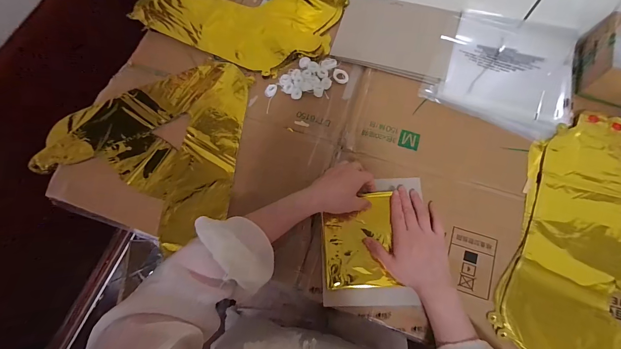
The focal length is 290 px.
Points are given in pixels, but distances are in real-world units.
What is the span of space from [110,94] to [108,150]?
12.3 centimetres

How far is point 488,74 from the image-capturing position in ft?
1.784

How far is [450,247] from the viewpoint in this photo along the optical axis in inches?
17.91

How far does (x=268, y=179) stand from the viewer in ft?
1.684

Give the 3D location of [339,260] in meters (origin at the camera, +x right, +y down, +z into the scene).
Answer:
(0.045, 0.136, 0.460)

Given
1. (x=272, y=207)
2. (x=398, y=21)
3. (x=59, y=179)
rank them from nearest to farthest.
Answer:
1. (x=272, y=207)
2. (x=59, y=179)
3. (x=398, y=21)

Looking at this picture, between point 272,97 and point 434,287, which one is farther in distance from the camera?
point 272,97

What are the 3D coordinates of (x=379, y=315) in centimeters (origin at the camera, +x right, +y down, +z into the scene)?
(10.2, 20.9, 43.4)

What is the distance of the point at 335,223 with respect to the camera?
473mm

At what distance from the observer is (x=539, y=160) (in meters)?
0.486

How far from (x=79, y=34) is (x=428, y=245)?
1.059 m

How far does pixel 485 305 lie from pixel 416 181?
20.5 cm

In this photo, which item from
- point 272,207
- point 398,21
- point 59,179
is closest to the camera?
point 272,207

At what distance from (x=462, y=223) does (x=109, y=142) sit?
2.111ft

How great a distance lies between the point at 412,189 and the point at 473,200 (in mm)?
98

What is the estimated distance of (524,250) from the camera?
0.441 meters

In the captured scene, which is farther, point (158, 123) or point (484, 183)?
point (158, 123)

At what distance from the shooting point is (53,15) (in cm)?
77.2

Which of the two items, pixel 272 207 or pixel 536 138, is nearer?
pixel 272 207

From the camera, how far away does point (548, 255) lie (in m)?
0.435

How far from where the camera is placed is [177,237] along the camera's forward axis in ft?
1.617

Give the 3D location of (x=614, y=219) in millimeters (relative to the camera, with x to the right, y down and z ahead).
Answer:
(462, 68, 448)

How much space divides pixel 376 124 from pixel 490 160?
0.657 ft
